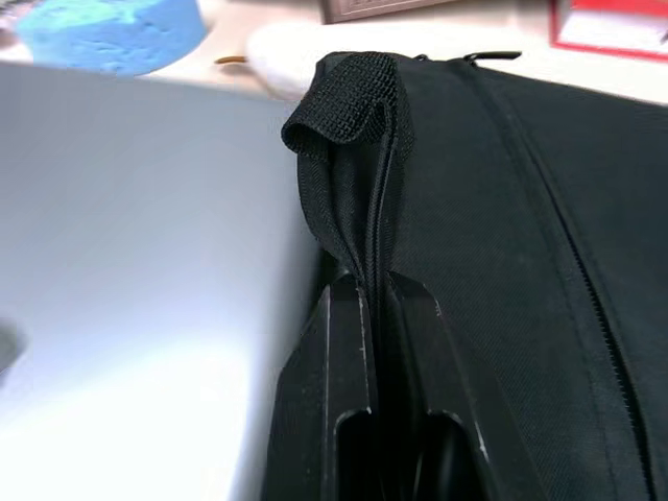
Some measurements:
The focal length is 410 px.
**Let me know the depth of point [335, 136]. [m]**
0.100m.

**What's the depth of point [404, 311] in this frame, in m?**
0.074m.

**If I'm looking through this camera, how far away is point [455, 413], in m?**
0.058m.

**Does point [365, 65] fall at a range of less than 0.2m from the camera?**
Yes.

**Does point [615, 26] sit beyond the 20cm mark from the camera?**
Yes.

